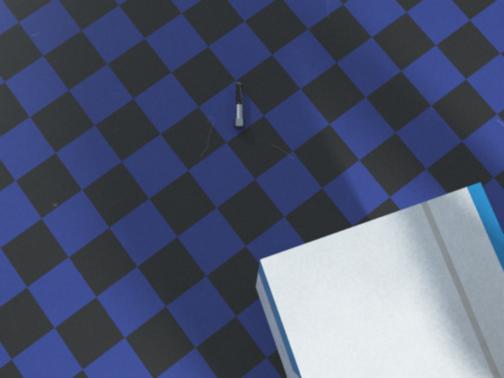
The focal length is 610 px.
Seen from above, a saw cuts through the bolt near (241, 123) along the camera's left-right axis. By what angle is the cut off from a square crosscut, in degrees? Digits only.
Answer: 1
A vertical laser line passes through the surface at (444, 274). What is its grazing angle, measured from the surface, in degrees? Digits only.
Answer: 90
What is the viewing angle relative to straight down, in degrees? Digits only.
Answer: 12
